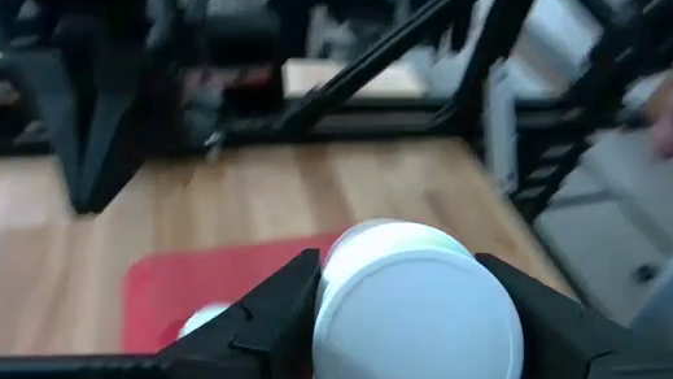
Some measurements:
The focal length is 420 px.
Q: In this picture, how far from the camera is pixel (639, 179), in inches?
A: It's roughly 80.2 in from the lens.
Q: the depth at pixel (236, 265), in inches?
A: I'd estimate 11.3 in.
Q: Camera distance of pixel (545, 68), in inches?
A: 99.2 in from the camera.
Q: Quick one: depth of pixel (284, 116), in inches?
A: Close to 18.3 in.
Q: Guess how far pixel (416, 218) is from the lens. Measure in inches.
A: Pixel (416, 218) sits about 16.8 in away.
